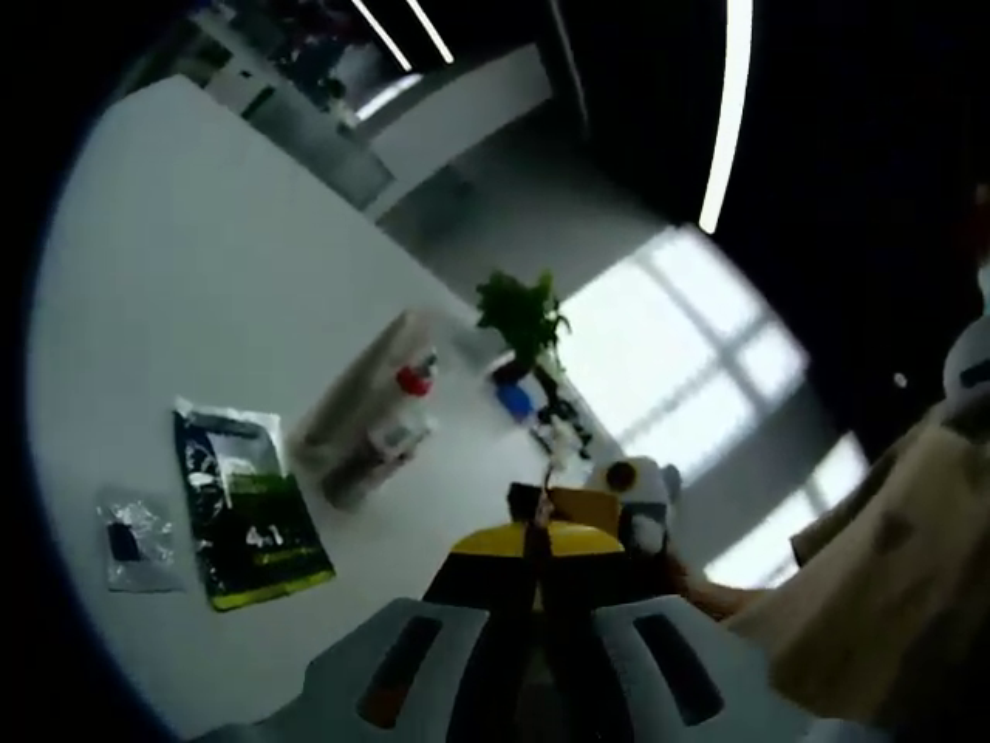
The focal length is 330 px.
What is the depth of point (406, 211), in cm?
300.0
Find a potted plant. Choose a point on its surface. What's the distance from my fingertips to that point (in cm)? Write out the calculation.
Where the fingertips would meet: pixel (520, 507), depth ≈ 12.4 cm
Potted plant: pixel (523, 313), depth ≈ 108.9 cm
Ahead = object depth - fingertip depth = 108.9 - 12.4 = 96.5 cm
Right of the fingertips ≈ -0.9 cm
Down from the fingertips ≈ -27.7 cm
Total distance = sqrt(ahead^2 + right^2 + down^2) = sqrt(96.5^2 + (-0.9)^2 + (-27.7)^2) = 100.4 cm
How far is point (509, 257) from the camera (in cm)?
268.4
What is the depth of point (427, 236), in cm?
290.3
